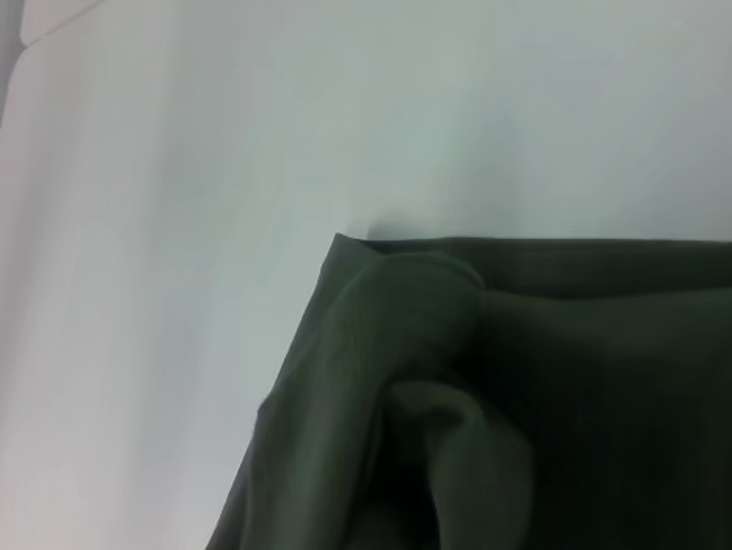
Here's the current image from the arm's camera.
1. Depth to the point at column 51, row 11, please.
32.8 in from the camera.
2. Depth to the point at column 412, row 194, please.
15.9 in from the camera.
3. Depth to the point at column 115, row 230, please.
25.1 in from the camera.
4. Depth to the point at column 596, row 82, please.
13.3 in from the camera.
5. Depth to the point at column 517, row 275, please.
13.5 in from the camera.
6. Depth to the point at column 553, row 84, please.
13.9 in from the camera.
